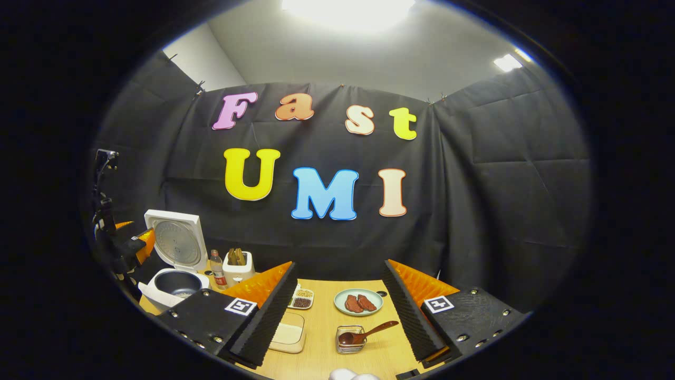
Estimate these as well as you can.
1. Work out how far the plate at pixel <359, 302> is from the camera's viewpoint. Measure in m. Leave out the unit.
0.532
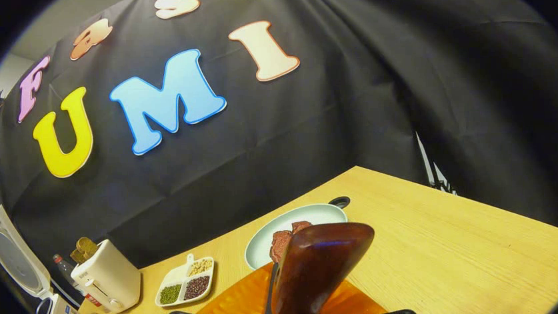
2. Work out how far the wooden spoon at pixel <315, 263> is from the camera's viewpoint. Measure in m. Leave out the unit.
0.056
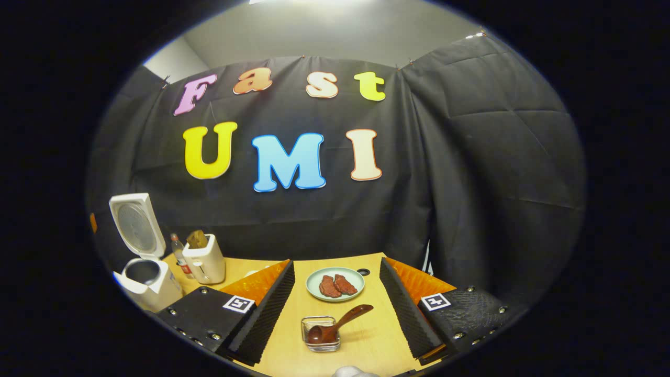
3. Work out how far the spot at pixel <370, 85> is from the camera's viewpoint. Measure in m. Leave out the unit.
0.827
